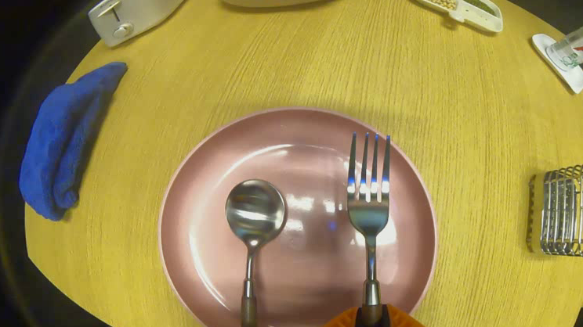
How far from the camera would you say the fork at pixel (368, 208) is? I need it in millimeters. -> ~135 mm
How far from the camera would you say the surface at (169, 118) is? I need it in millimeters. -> ~248 mm
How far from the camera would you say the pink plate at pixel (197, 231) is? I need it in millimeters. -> ~197 mm
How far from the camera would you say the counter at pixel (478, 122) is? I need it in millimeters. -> ~223 mm
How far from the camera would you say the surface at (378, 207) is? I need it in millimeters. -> ~133 mm
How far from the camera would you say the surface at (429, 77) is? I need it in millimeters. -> ~246 mm
